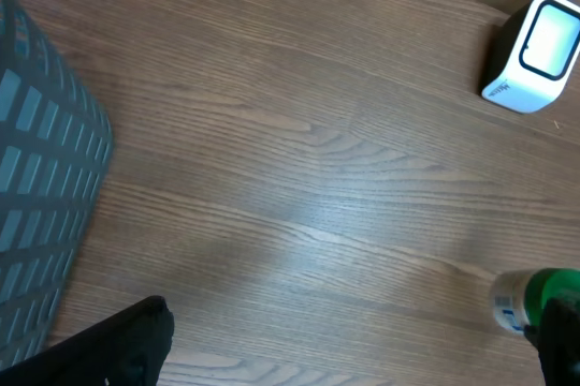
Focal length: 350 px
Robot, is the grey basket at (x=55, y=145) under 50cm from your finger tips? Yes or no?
yes
